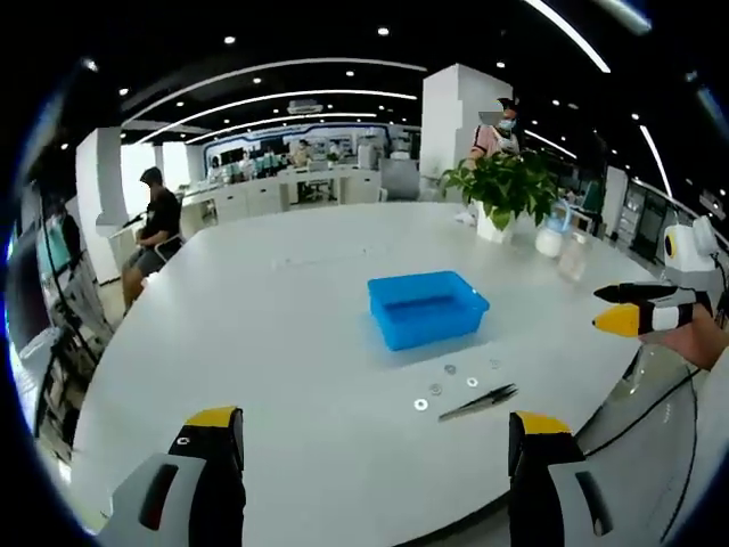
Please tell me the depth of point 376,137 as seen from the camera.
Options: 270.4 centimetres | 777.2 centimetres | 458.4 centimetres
458.4 centimetres
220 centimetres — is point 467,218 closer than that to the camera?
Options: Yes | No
Yes
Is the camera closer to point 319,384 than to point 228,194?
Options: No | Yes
Yes
